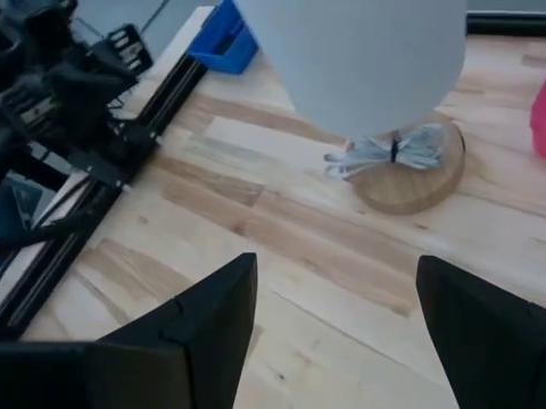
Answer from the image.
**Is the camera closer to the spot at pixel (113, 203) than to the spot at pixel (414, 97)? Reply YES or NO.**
NO

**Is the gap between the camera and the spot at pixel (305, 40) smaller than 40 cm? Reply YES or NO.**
YES

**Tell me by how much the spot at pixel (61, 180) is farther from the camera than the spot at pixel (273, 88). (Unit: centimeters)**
90.9 cm

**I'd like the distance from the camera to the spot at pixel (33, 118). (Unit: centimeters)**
42.0 cm

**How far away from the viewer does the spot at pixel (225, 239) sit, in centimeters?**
54.6 cm

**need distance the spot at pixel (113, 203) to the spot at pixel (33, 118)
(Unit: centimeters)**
30.4 cm

